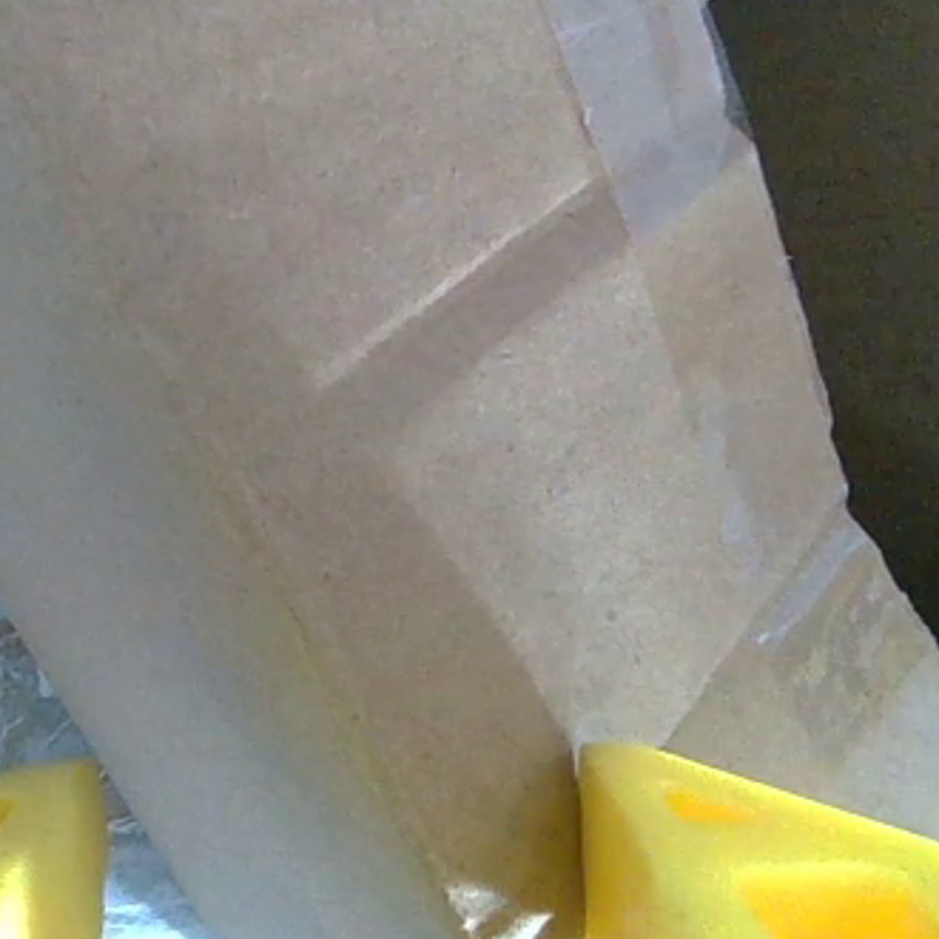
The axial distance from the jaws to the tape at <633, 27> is 31 millimeters.
